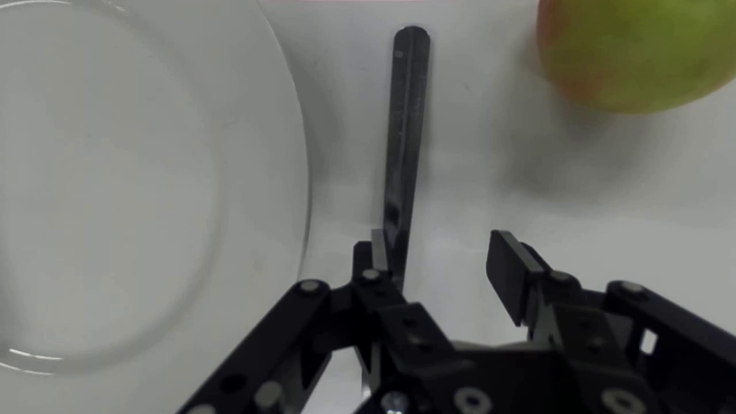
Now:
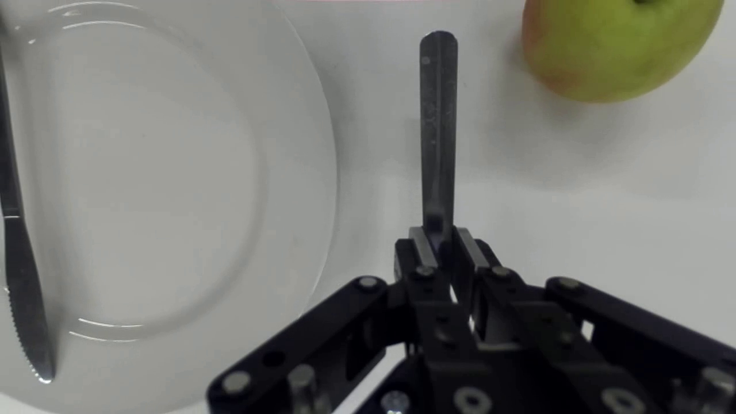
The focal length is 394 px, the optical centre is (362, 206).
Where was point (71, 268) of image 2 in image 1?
[7, 289]
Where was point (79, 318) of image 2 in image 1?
[10, 349]
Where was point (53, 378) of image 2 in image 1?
out of view
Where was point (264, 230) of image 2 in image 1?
[227, 252]
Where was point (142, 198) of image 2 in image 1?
[89, 210]
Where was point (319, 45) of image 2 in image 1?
[298, 38]
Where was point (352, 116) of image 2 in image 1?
[334, 122]
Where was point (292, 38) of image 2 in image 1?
[261, 28]
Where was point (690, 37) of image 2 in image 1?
out of view
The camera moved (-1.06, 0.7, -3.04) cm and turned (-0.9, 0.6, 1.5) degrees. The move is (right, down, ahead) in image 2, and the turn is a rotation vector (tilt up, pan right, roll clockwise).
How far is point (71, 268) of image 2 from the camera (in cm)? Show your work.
Same point in image 1: (7, 289)
Lens distortion: small
Without the rotation = (7, 289) rotated by (0.9, -0.6, -1.5) degrees = (3, 293)
Disparity in x = 3 − 71 = -68 px
Pixels from centre = 3 − 362 = -359 px
Depth = (focal length × move right − pixels from centre × move ahead) / disparity = (394 × (-1.06) − (-359) × (-3.04)) / (-68) = (-417.64 − 1091.36) / (-68) = -1509 / (-68) = 22.2 cm
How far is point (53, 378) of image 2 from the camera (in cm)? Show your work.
Same point in image 1: out of view, so can't triangulate
Depth by eye ≈ 21.5 cm
